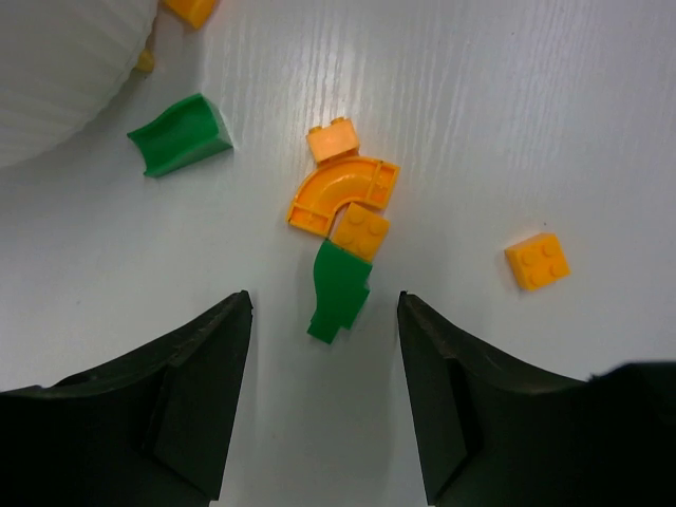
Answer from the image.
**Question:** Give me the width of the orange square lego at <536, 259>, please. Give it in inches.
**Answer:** approx. 0.7in

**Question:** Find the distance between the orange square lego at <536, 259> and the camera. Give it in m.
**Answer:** approx. 0.146m

